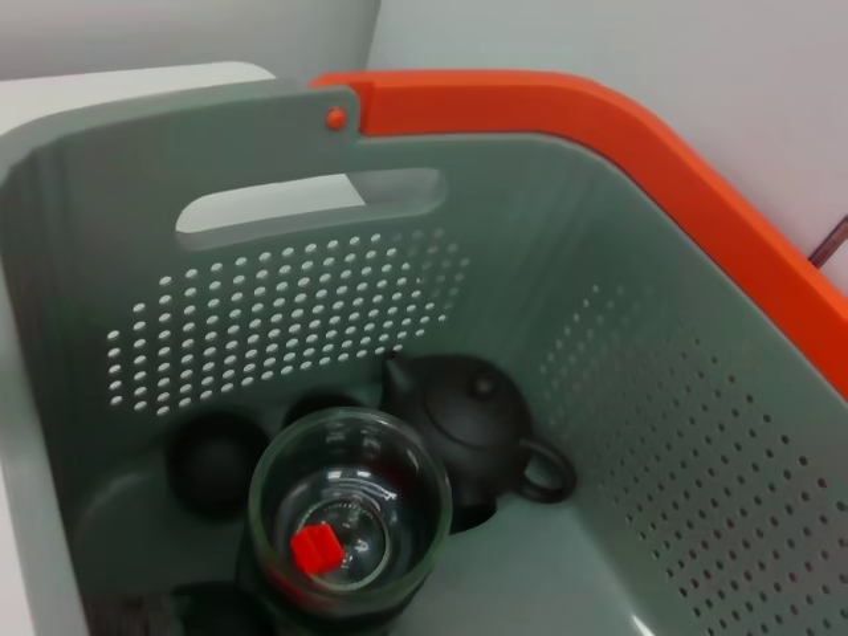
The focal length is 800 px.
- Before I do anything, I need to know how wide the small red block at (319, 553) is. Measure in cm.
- ~1.8 cm
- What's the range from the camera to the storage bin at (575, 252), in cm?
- ~37.1 cm
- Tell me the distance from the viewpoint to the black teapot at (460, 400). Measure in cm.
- ~38.7 cm
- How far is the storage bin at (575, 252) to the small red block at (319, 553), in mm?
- ~175 mm
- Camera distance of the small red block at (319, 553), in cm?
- ~34.0 cm
